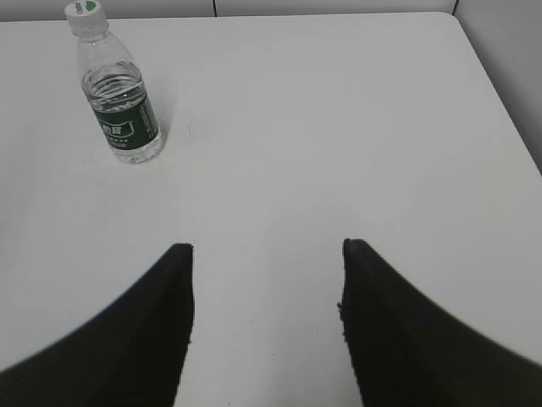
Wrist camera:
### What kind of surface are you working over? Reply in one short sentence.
I am working over a plain, smooth white surface that is mostly empty.

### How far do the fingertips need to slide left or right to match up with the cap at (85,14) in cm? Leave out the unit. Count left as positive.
+13.8

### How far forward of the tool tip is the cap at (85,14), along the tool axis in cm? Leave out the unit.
25.8

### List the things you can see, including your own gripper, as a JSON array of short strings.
["plastic bottle", "white table", "black gripper fingers"]

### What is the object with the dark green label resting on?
a white tabletop

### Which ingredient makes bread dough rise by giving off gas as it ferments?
yeast

